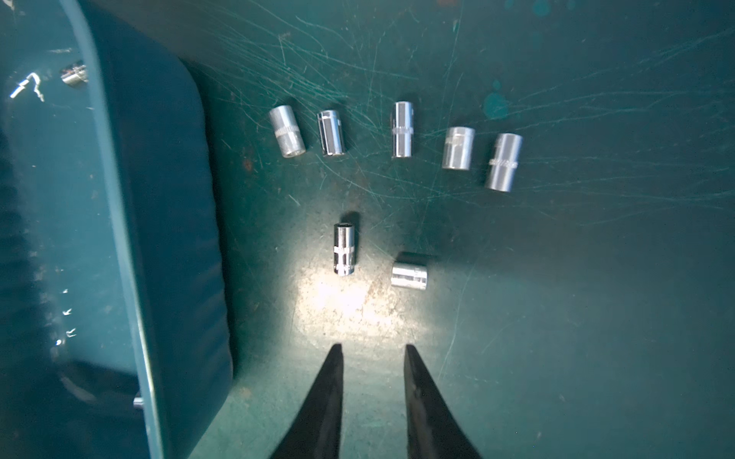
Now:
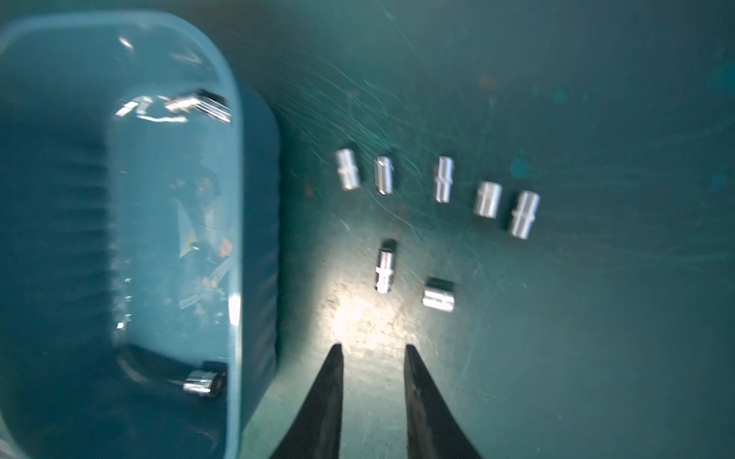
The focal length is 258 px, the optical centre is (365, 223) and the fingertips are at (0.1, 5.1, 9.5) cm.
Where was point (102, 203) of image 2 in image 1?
[13, 205]
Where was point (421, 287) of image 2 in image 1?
[390, 264]
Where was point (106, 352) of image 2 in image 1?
[47, 372]
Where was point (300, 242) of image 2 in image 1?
[246, 226]
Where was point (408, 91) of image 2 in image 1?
[352, 24]
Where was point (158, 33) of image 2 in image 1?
out of view
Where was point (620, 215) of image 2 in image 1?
[622, 151]
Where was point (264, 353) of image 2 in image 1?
[210, 358]
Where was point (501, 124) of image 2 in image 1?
[469, 52]
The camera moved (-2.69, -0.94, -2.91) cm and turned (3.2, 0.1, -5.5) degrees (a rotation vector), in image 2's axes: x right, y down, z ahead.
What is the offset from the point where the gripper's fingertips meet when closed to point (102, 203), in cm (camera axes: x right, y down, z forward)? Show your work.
Same point in image 1: (13, 205)
Lens distortion: small
With the camera's turn undone = (13, 205) rotated by (-3.2, -0.1, 5.5) degrees = (16, 186)
Shift in x = 16 - 102 = -86 px
Pixels from centre = 16 - 365 = -349 px
Depth = (focal length * move right - pixels from centre * move ahead) / shift = (258 * (-2.69) - (-349) * (-2.91)) / (-86) = (-694.02 - 1015.59) / (-86) = -1709.61 / (-86) = 19.9 cm
Right of the camera: about -20.4 cm
Down from the camera: about -1.4 cm
Offset = (right, down, depth) - fingertips = (-20.4, -1.4, 19.9) - (0.1, 5.1, 9.5) = (-20.5, -6.5, 10.4) cm
Between the fingers? no
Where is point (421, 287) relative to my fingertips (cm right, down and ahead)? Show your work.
Same point in image 1: (390, 264)
Lens distortion: small
With the camera's turn undone = (390, 264) rotated by (-3.2, -0.1, 5.5) degrees = (385, 281)
Shift in x = 385 - 421 = -36 px
Pixels from centre = 385 - 365 = 20 px
Depth = (focal length * move right - pixels from centre * move ahead) / shift = (258 * (-2.69) - 20 * (-2.91)) / (-36) = (-694.02 - (-58.2)) / (-36) = -635.82 / (-36) = 17.7 cm
Right of the camera: about 3.8 cm
Down from the camera: about 4.1 cm
Offset = (right, down, depth) - fingertips = (3.8, 4.1, 17.7) - (0.1, 5.1, 9.5) = (3.7, -1.0, 8.2) cm
Between the fingers? no
